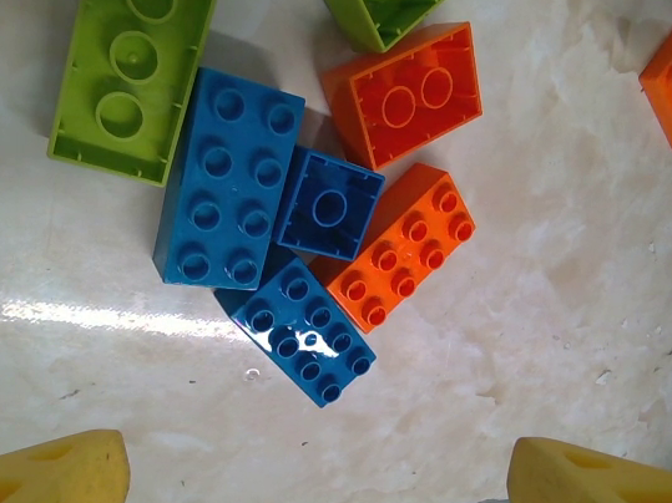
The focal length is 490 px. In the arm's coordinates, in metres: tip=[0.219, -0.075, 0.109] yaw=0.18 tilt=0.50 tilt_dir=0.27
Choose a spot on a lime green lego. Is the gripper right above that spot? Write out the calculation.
Lime green lego: pixel (140, 35)
Going straight down, the gripper lands at: (187, 277)
Error right in the picture ≈ -0.010 m
Error up in the picture ≈ 0.076 m
Picture right, in the arm's axes = (cos(yaw), sin(yaw)) = (cos(0.18), sin(0.18)) = (0.984, 0.179)
Picture up, in the arm's axes = (-sin(yaw), cos(yaw)) = (-0.179, 0.984)
Move = error right * picture right + error up * picture up = -0.010 * (0.984, 0.179) + 0.076 * (-0.179, 0.984) = (-0.023, 0.073) m
New position = tip + move = (0.219, -0.075) + (-0.023, 0.073) = (0.196, -0.002) m
Distance to move = sqrt((-0.023)^2 + 0.073^2) = 0.077 m
Lined up (within 0.02 m)? 0.077 >= 0.02, so no
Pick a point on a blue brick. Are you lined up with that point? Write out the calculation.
Blue brick: pixel (242, 125)
Going straight down, the gripper lands at: (187, 277)
Error right in the picture ≈ 0.016 m
Error up in the picture ≈ 0.053 m
Picture right, in the arm's axes = (cos(yaw), sin(yaw)) = (cos(0.18), sin(0.18)) = (0.984, 0.179)
Picture up, in the arm's axes = (-sin(yaw), cos(yaw)) = (-0.179, 0.984)
Move = error right * picture right + error up * picture up = 0.016 * (0.984, 0.179) + 0.053 * (-0.179, 0.984) = (0.006, 0.055) m
New position = tip + move = (0.219, -0.075) + (0.006, 0.055) = (0.225, -0.020) m
Distance to move = sqrt(0.006^2 + 0.055^2) = 0.055 m
Lined up (within 0.02 m)? 0.055 >= 0.02, so no
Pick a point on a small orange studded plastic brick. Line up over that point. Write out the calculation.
Small orange studded plastic brick: pixel (422, 219)
Going straight down, the gripper lands at: (187, 277)
Error right in the picture ≈ 0.082 m
Error up in the picture ≈ 0.017 m
Picture right, in the arm's axes = (cos(yaw), sin(yaw)) = (cos(0.18), sin(0.18)) = (0.984, 0.179)
Picture up, in the arm's axes = (-sin(yaw), cos(yaw)) = (-0.179, 0.984)
Move = error right * picture right + error up * picture up = 0.082 * (0.984, 0.179) + 0.017 * (-0.179, 0.984) = (0.078, 0.031) m
New position = tip + move = (0.219, -0.075) + (0.078, 0.031) = (0.297, -0.044) m
Distance to move = sqrt(0.078^2 + 0.031^2) = 0.084 m
Lined up to begin with (within 0.02 m)? 0.084 >= 0.02, so no
